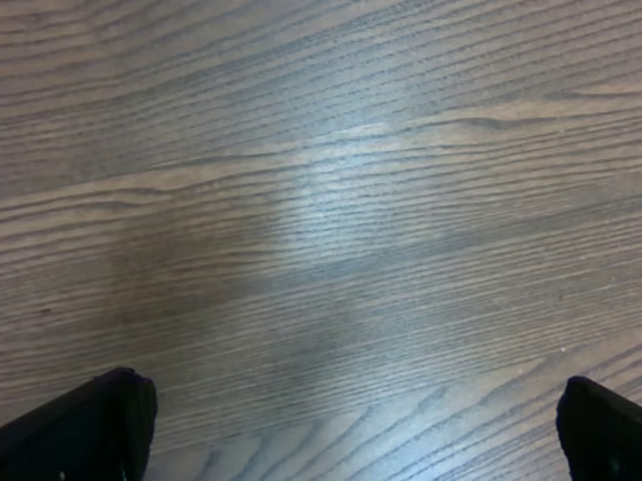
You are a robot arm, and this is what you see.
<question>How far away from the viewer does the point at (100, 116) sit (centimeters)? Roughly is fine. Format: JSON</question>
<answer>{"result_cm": 24}</answer>
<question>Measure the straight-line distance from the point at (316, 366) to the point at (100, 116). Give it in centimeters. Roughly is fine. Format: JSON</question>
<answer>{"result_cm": 18}</answer>
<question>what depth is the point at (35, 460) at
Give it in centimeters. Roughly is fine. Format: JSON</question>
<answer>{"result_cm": 7}</answer>
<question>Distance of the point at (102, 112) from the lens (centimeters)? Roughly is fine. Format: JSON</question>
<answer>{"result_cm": 24}</answer>
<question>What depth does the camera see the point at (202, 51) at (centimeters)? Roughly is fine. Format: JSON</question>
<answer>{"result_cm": 24}</answer>
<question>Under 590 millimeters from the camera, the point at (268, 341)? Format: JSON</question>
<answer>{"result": true}</answer>
